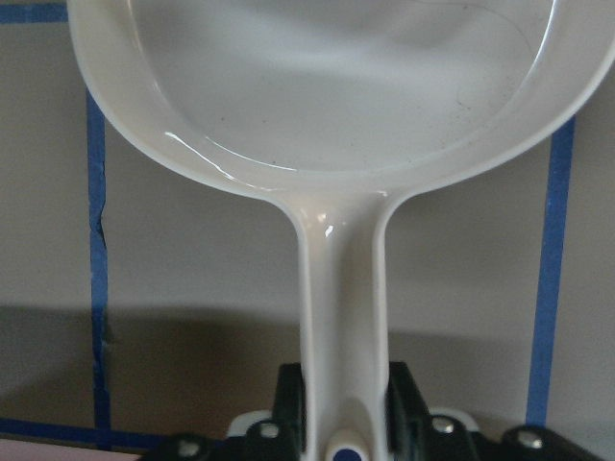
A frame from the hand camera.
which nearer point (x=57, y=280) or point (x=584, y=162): point (x=584, y=162)
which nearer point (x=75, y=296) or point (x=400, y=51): point (x=400, y=51)
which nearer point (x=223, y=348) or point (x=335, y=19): point (x=335, y=19)
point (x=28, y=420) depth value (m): 0.268
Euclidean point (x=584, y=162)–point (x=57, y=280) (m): 0.287
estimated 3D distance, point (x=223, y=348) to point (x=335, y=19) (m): 0.179
